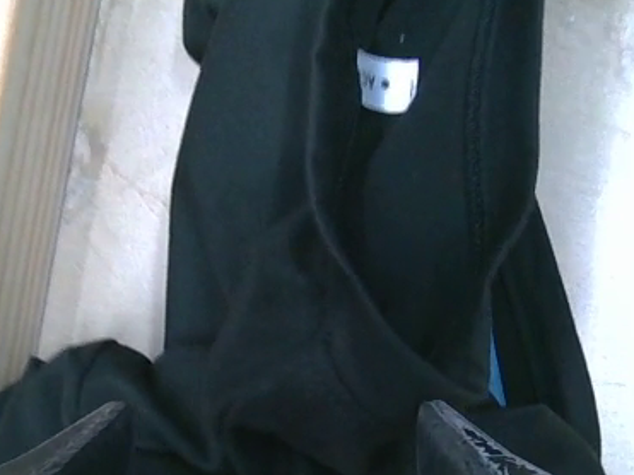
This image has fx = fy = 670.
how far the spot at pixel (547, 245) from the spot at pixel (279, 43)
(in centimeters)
around 12.2 cm
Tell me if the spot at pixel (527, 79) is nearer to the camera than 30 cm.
yes
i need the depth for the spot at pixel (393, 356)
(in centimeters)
around 17.0 cm
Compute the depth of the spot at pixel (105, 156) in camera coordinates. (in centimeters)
around 29.2 cm
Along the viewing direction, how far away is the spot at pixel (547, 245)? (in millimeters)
around 249 mm
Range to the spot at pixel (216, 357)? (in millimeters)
around 175 mm
